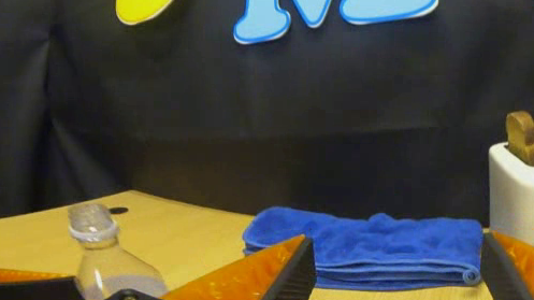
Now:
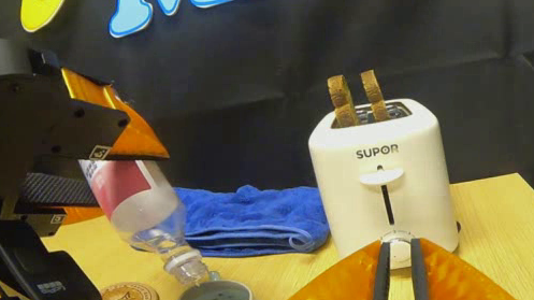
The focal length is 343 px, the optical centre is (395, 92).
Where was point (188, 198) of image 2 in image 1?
[313, 223]
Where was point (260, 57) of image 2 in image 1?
[418, 82]
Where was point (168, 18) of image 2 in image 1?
[309, 30]
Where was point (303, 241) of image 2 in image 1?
[475, 275]
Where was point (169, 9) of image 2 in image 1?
[313, 20]
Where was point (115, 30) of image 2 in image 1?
[241, 36]
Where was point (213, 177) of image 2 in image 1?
[339, 203]
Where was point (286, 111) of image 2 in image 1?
[437, 141]
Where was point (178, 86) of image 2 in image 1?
[317, 103]
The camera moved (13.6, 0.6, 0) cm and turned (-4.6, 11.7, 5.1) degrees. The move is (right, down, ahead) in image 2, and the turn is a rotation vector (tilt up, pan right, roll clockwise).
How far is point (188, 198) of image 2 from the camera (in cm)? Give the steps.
Same point in image 1: (313, 223)
Lens distortion: too large to triangulate
Estimated depth ≈ 46.9 cm
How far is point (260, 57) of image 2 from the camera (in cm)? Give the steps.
Same point in image 1: (418, 82)
Lens distortion: too large to triangulate
Estimated depth ≈ 50.2 cm
